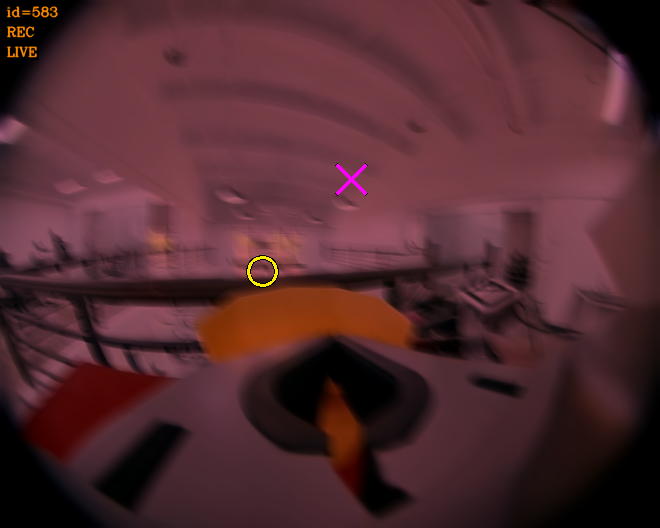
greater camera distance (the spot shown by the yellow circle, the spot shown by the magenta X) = the spot shown by the yellow circle
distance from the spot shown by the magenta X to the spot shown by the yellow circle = 4.71m
